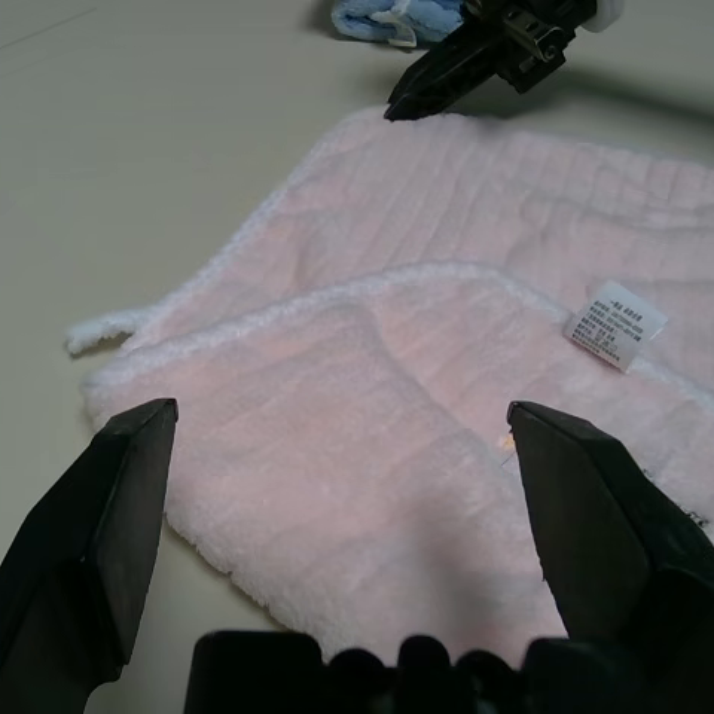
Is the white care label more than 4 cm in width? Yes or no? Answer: No
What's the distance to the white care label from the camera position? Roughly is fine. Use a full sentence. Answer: The estimated depth of the white care label from the camera is 23 cm.
